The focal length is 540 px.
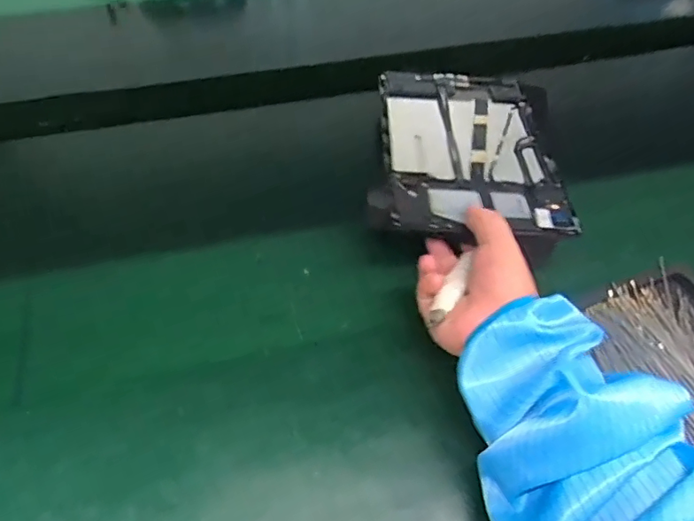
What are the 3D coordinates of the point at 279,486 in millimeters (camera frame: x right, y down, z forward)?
(-46, 153, 364)

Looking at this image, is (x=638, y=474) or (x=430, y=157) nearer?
(x=638, y=474)

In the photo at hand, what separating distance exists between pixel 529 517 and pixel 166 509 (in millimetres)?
227

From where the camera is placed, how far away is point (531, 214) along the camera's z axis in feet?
1.431

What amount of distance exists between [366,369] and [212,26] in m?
1.140

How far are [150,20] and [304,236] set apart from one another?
952 mm

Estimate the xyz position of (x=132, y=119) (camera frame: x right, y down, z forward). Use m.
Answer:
(-0.239, -0.157, 0.599)

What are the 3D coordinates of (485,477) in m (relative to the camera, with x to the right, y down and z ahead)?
(0.085, 0.133, 0.332)

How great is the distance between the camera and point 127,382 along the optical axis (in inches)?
16.34

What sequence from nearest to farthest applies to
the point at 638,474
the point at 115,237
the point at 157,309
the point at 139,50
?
1. the point at 638,474
2. the point at 157,309
3. the point at 115,237
4. the point at 139,50

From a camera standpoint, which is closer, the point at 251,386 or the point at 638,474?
the point at 638,474

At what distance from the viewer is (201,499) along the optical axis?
35.8 cm

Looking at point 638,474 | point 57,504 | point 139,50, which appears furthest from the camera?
point 139,50

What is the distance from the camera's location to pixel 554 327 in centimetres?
32.8

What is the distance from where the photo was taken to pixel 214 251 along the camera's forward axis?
515 mm

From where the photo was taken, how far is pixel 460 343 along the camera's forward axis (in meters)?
0.364

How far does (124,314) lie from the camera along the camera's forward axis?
453 mm

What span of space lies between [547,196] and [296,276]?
223 mm

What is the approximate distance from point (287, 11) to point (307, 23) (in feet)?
0.252

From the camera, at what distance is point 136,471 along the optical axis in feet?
1.209

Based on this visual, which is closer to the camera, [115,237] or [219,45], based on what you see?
[115,237]

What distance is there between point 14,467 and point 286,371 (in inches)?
7.72

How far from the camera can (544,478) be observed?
0.290 m
